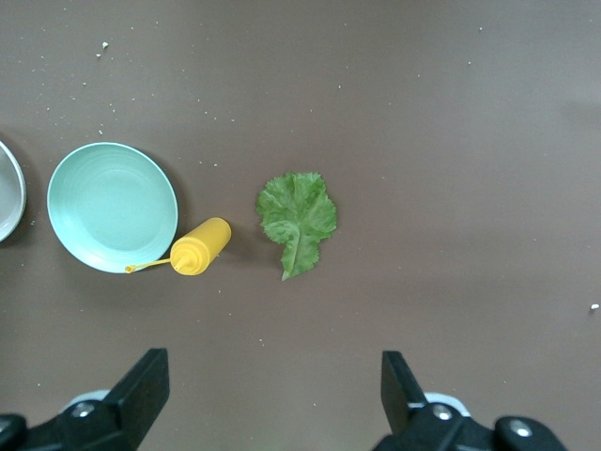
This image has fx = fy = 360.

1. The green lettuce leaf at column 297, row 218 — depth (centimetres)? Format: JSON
{"estimate_cm": 54.8}
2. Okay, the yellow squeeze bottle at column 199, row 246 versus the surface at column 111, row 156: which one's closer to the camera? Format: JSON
{"estimate": "yellow squeeze bottle at column 199, row 246"}
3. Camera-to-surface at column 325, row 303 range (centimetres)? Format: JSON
{"estimate_cm": 58.7}
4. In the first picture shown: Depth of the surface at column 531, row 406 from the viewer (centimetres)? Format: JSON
{"estimate_cm": 61.7}
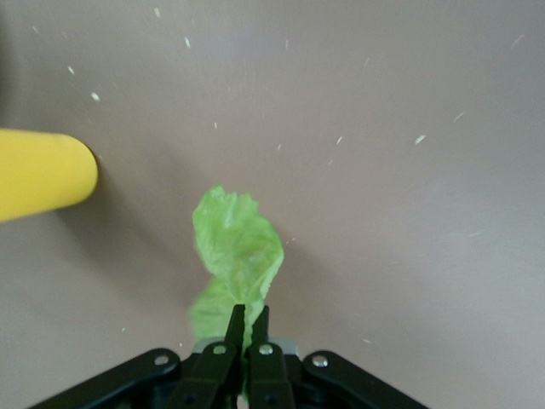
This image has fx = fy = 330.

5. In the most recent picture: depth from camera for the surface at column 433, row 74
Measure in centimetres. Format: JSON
{"estimate_cm": 21.0}
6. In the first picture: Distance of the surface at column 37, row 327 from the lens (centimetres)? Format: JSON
{"estimate_cm": 60.9}
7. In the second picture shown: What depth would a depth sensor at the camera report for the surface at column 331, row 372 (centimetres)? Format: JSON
{"estimate_cm": 10.3}
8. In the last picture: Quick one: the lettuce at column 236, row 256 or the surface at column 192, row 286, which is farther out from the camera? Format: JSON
{"estimate": "surface at column 192, row 286"}
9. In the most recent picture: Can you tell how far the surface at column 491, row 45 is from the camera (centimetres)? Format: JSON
{"estimate_cm": 20.6}
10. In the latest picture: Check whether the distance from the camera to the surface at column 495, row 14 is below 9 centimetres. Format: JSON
{"estimate": false}
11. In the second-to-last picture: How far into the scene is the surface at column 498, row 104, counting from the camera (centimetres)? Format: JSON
{"estimate_cm": 51.9}
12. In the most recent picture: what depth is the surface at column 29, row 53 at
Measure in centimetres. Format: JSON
{"estimate_cm": 21.4}
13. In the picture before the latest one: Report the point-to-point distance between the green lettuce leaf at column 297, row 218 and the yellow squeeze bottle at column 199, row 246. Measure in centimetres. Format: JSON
{"estimate_cm": 17.0}
